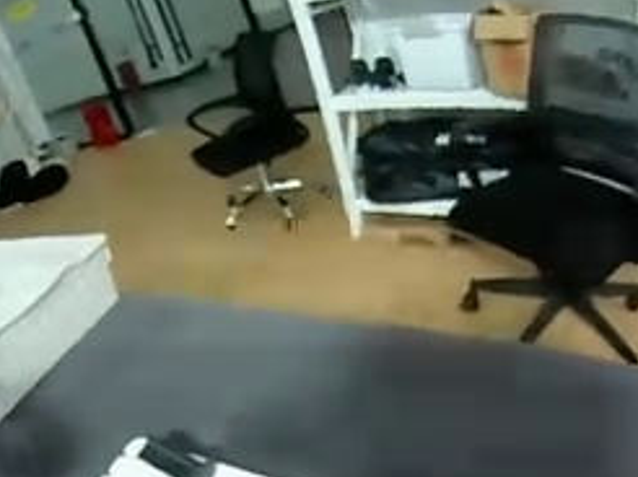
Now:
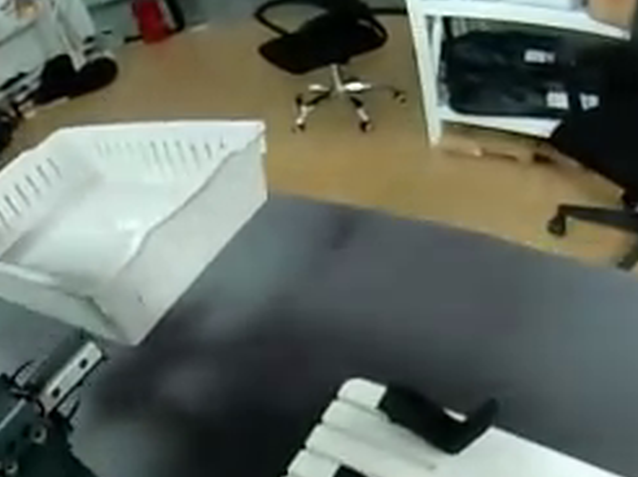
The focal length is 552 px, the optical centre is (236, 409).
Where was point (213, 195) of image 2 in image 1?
[61, 299]
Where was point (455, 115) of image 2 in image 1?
[372, 205]
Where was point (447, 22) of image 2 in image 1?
[360, 115]
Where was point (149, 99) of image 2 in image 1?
[96, 206]
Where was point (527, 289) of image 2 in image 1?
[305, 352]
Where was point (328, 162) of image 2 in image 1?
[249, 260]
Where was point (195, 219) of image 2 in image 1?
[45, 319]
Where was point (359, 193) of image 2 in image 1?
[280, 289]
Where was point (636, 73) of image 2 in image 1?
[537, 141]
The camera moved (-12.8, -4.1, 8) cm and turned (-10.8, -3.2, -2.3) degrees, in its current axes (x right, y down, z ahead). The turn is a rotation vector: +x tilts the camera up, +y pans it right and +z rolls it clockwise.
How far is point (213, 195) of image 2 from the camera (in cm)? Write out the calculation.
Match in image 1: (61, 299)
Lens distortion: too large to triangulate
Estimated depth ≈ 45.2 cm
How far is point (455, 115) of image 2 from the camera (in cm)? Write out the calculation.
Match in image 1: (372, 205)
Lens distortion: too large to triangulate
Estimated depth ≈ 166.1 cm
